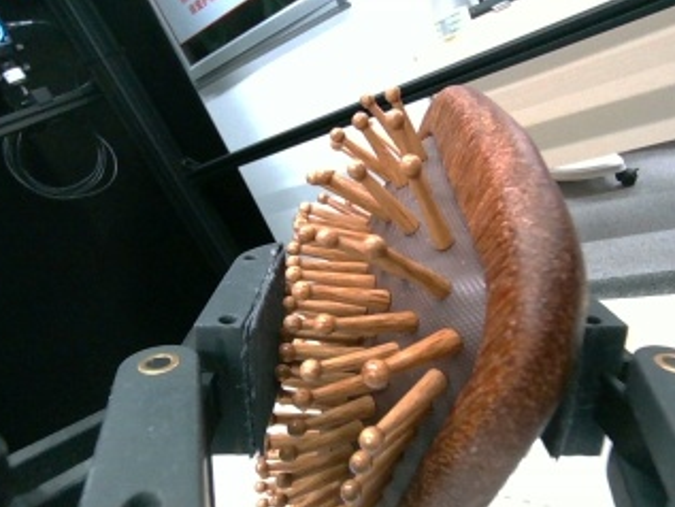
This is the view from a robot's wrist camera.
Input: How much further from the camera does the spot at pixel (226, 105) appear to be than the spot at pixel (527, 246)?
Output: 1.44 m
Input: the depth at the spot at pixel (216, 88)?
Output: 1.49 m
Input: Figure out whether the spot at pixel (145, 344) or the spot at pixel (30, 329) is nearer the camera.
Output: the spot at pixel (30, 329)
Input: How far is the spot at pixel (409, 71) from me, looking through this camera?
Output: 1.20 m
Input: Tell me the distance from the viewpoint to the spot at pixel (20, 378).
Output: 1.18 m
